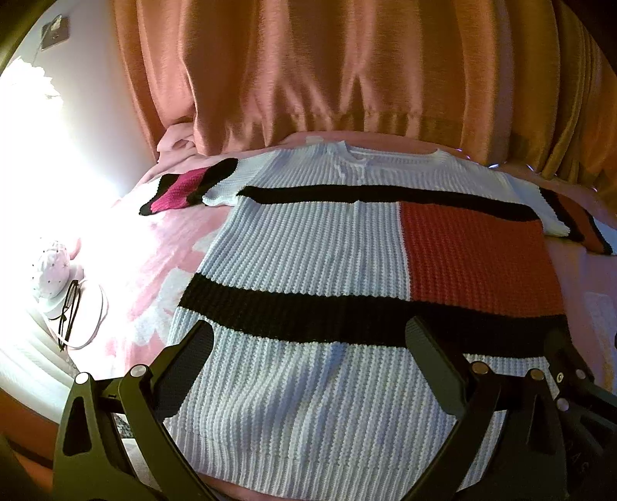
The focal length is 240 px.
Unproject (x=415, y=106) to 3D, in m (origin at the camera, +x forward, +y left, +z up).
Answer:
(0.393, -0.227, 0.309)

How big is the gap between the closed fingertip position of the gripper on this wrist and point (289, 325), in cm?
7.0

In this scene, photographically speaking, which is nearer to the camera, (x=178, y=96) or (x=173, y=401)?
(x=173, y=401)

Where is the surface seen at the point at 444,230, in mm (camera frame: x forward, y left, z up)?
(249, -162, 27)

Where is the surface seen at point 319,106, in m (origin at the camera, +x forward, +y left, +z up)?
(0.434, -0.025, 0.311)

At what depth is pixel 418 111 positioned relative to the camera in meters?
0.399

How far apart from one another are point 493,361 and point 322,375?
0.464ft

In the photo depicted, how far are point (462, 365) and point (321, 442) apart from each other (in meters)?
0.120

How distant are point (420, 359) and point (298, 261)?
16.8cm

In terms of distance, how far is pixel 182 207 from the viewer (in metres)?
0.362

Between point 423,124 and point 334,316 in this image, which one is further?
point 423,124

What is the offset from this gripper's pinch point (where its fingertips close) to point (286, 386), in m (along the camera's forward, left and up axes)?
(0.026, 0.016, -0.064)

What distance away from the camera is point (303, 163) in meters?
0.407

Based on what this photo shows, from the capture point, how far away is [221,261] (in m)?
0.251

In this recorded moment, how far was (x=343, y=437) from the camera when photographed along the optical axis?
0.127 metres

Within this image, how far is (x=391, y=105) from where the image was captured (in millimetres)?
411

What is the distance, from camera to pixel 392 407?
5.33 inches

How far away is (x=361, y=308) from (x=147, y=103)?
680 mm

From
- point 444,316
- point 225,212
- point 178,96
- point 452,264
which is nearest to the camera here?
point 444,316

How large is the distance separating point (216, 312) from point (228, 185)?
0.823ft

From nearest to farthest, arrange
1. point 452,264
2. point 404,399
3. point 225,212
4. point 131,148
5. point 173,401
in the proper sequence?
point 173,401 < point 404,399 < point 452,264 < point 225,212 < point 131,148

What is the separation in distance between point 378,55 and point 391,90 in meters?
0.083

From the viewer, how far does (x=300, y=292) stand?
0.699ft

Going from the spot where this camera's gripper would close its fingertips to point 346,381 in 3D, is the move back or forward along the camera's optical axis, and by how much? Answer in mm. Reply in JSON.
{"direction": "forward", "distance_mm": 26}

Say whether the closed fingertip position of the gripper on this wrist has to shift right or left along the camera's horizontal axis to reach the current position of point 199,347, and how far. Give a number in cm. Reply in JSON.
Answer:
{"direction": "left", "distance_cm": 4.8}

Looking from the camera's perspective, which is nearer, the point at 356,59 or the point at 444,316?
the point at 444,316

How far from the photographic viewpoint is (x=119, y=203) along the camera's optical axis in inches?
17.38
